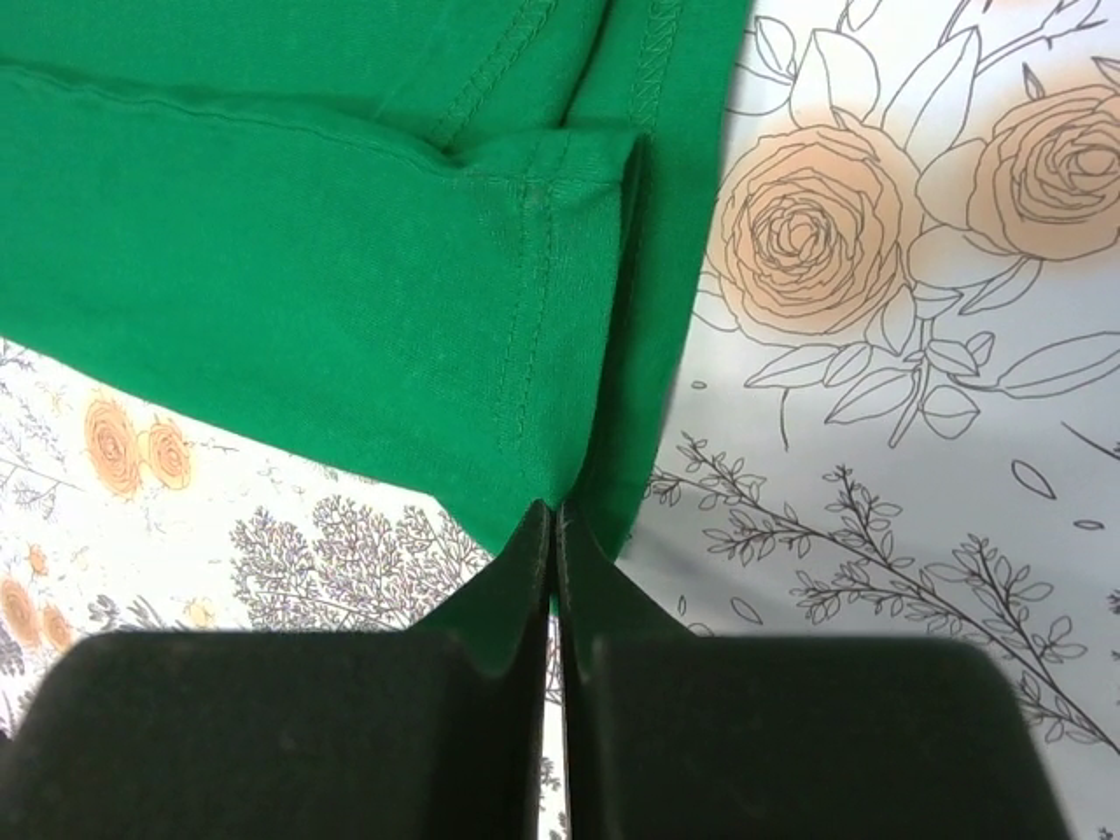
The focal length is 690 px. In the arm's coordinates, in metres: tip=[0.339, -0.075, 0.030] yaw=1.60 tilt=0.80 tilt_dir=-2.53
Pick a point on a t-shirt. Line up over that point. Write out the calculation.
T-shirt: at (350, 263)
Where the gripper would land: (590, 494)
Gap right in the picture ≈ -0.071 m
Gap up in the picture ≈ 0.054 m
Picture right, in the arm's axes = (cos(yaw), sin(yaw)) = (cos(1.60), sin(1.60)) = (-0.029, 1.000)
Picture up, in the arm's axes = (-sin(yaw), cos(yaw)) = (-1.000, -0.029)
Move = gap right × picture right + gap up × picture up = -0.071 × (-0.029, 1.000) + 0.054 × (-1.000, -0.029) = (-0.052, -0.073) m
Goal = tip + move = (0.339, -0.075) + (-0.052, -0.073) = (0.287, -0.148) m
Distance to move = √((-0.052)² + (-0.073)²) = 0.090 m
Lined up before the move (within 0.02 m)? 0.090 ≥ 0.02, so no
